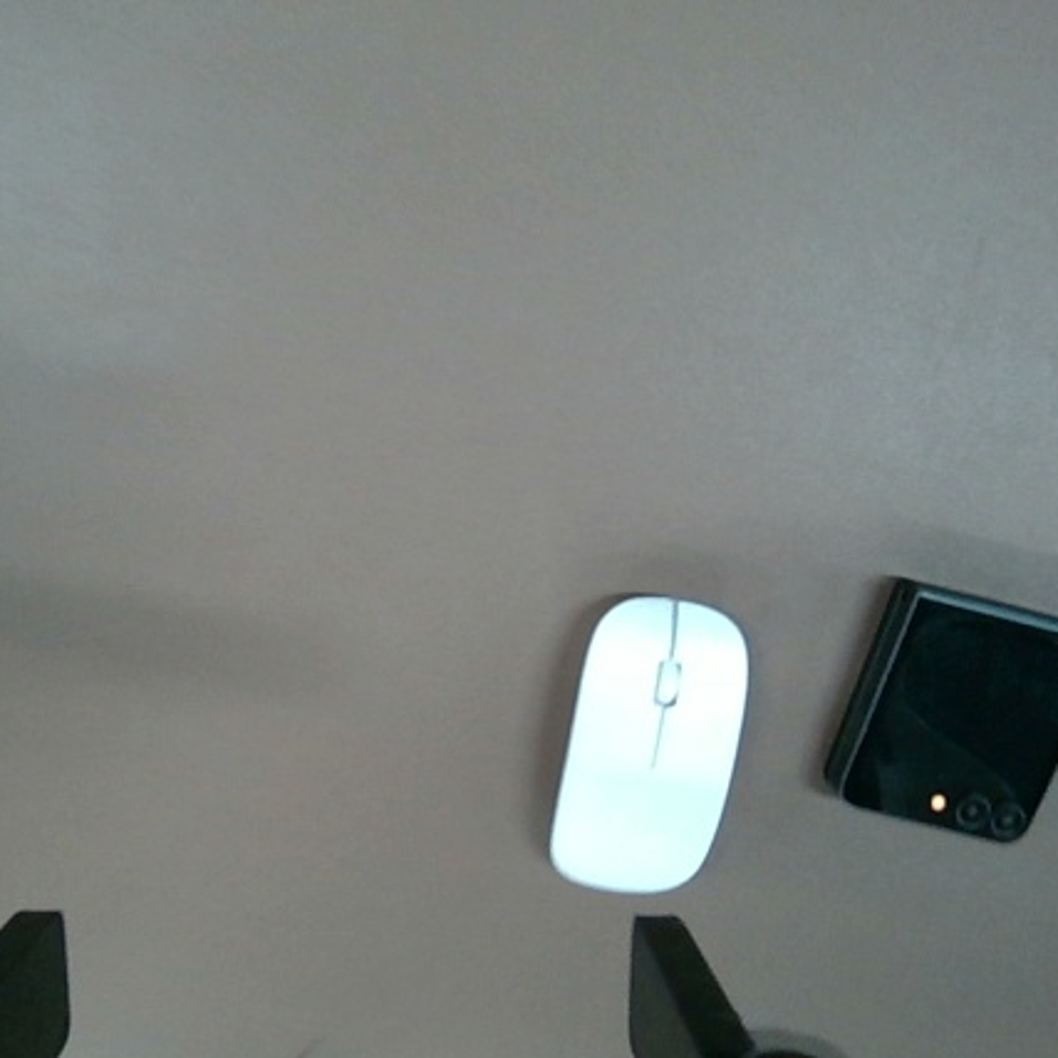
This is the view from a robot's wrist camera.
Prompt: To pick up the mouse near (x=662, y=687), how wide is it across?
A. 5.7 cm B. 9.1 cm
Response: A

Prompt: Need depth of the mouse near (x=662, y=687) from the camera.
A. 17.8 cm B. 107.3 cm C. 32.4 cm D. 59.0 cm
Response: C

